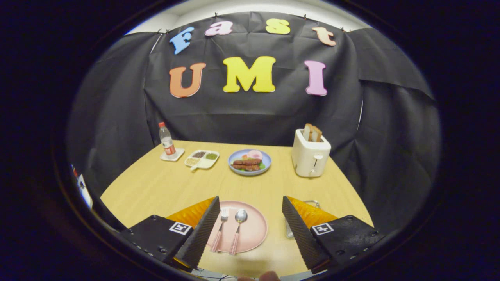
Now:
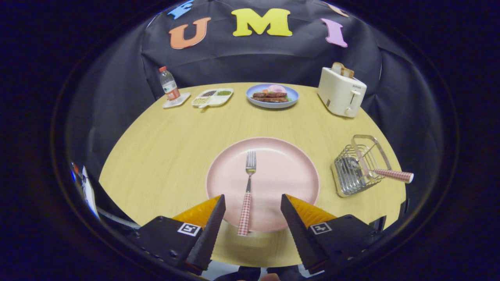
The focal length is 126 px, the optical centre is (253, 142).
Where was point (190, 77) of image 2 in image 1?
[185, 130]
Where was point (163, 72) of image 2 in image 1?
[162, 127]
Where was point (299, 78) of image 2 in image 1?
[279, 136]
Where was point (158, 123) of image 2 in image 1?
[156, 173]
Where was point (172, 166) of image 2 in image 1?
[169, 212]
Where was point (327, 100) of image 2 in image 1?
[295, 164]
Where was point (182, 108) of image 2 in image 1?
[176, 164]
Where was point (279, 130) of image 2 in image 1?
[249, 194]
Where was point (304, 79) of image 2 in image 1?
[283, 138]
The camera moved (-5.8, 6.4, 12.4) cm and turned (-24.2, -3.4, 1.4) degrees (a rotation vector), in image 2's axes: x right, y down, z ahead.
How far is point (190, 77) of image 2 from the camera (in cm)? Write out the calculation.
In image 1: (185, 130)
Lens distortion: too large to triangulate
Estimated depth ≈ 64.8 cm
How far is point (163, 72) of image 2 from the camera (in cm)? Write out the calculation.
In image 1: (162, 127)
Lens distortion: too large to triangulate
Estimated depth ≈ 33.0 cm
